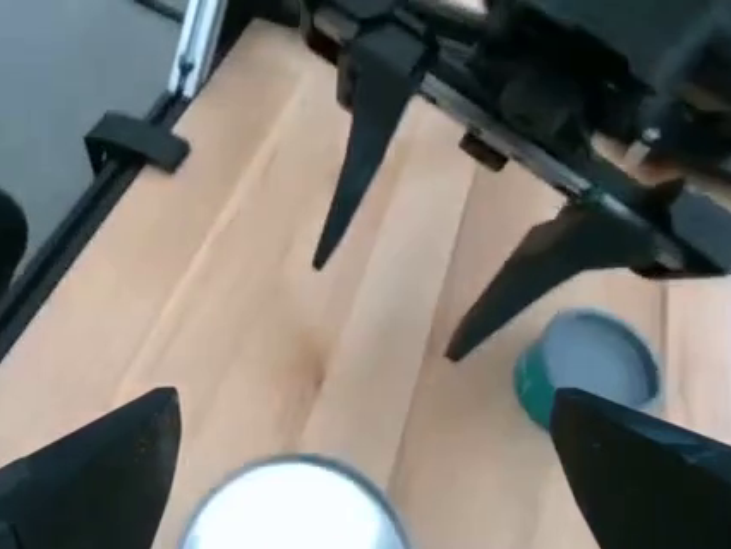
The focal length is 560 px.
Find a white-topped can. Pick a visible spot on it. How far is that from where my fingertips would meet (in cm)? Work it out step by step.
Where the fingertips would meet: pixel (374, 408), depth: about 10.9 cm
White-topped can: pixel (292, 536), depth: about 15.3 cm
Forward = object depth - fingertip depth = 15.3 - 10.9 = 4.4 cm
Right of the fingertips: about -1.8 cm
Down from the fingertips: about 4.3 cm
Straight-line distance = sqrt(forward^2 + right^2 + down^2) = sqrt(4.4^2 + (-1.8)^2 + 4.3^2) = 6.4 cm
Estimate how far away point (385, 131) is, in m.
0.198
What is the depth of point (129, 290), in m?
0.296
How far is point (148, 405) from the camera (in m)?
0.095
